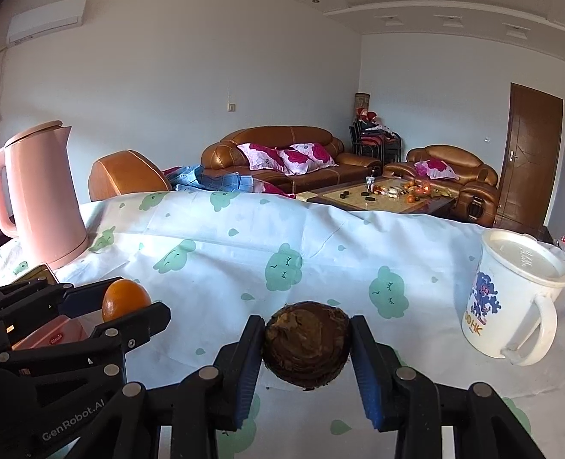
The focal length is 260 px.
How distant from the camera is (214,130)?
104.87 inches

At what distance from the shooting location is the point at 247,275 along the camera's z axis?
0.293 m

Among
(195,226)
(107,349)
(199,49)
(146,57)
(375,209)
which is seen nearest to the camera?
(107,349)

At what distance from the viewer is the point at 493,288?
0.156m

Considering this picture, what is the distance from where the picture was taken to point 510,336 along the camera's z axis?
0.145 metres

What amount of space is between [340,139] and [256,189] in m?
2.950

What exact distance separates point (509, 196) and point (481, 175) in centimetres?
78.0

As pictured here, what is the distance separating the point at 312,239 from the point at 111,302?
0.764 feet

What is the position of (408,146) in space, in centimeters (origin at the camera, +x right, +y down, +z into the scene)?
(197.7, -137.5, 373.0)

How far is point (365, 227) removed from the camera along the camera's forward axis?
30.6cm

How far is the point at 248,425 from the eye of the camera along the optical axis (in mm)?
133

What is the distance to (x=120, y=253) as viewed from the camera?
0.347m

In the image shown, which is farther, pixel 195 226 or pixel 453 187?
pixel 453 187

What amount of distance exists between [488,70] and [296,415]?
14.777ft

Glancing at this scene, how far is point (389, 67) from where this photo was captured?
139.96 inches

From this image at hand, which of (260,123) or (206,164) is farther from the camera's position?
(260,123)

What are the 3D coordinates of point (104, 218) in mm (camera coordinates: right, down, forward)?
(-328, -28, 406)

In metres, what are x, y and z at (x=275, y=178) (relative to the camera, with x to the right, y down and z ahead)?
(-0.064, -0.432, 2.195)

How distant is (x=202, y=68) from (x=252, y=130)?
35.94 inches

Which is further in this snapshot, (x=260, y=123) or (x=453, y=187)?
(x=260, y=123)

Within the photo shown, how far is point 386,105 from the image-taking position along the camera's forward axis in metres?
3.814

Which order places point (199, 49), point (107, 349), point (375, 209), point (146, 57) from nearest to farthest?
point (107, 349) → point (375, 209) → point (146, 57) → point (199, 49)

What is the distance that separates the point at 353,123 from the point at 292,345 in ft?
14.944
